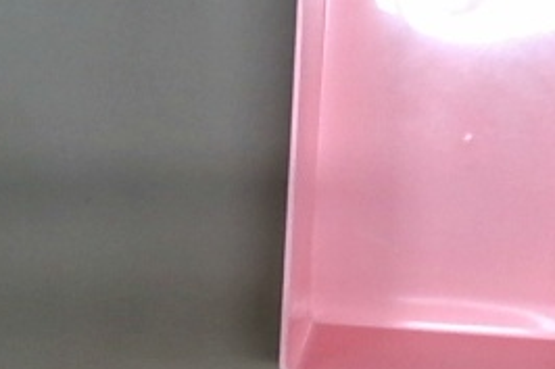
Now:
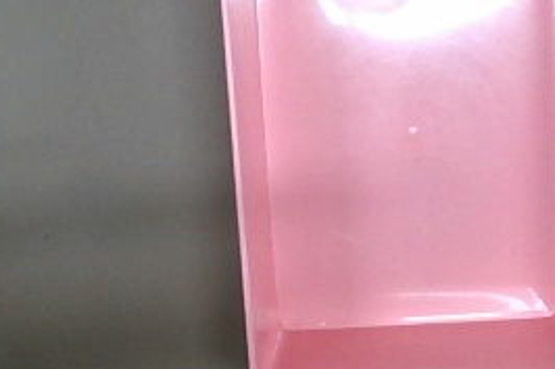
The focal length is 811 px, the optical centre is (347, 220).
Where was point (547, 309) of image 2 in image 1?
out of view
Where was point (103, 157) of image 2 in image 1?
[154, 127]
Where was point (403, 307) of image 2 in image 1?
[436, 313]
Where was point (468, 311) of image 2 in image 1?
[500, 325]
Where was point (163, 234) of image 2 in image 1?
[205, 211]
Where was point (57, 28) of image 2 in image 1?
out of view
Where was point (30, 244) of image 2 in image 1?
[71, 206]
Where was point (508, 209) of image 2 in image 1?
[553, 228]
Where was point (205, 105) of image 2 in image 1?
[263, 87]
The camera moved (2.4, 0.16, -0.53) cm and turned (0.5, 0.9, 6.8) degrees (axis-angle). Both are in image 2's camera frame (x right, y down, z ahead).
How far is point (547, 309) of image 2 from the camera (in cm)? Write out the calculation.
Match in image 1: out of view, so can't triangulate
Estimated depth ≈ 63.5 cm
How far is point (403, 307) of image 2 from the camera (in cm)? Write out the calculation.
Match in image 1: (436, 313)
Lens distortion: small
With the camera's turn undone = (436, 313) rotated by (-0.5, -0.9, -6.8) degrees = (434, 310)
Disparity in x = 434 − 403 = 31 px
Pixels from centre = 434 − 347 = 87 px
Depth = (focal length × move right − pixels from centre × move ahead) ÷ disparity = (811 × 2.4 − 87 × (-0.53)) ÷ 31 = (1946.4 − (-46.11)) ÷ 31 = 1992.51 ÷ 31 = 64.3 cm
